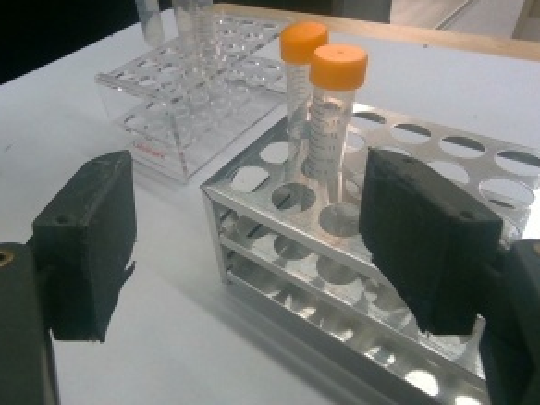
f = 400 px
How broad is the orange cap @ (339, 65)? Use inches. Tell me briefly.
Looks like 0.8 in.
